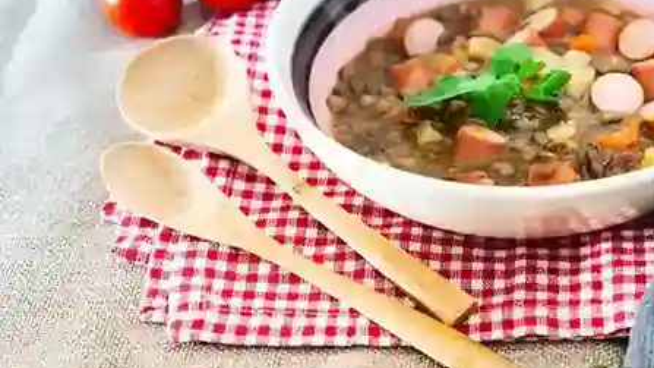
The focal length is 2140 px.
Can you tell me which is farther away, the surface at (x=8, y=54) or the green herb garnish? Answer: the surface at (x=8, y=54)
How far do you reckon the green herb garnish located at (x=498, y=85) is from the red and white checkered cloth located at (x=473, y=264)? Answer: about 8 centimetres
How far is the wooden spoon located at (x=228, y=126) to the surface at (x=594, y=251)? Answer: about 17 centimetres
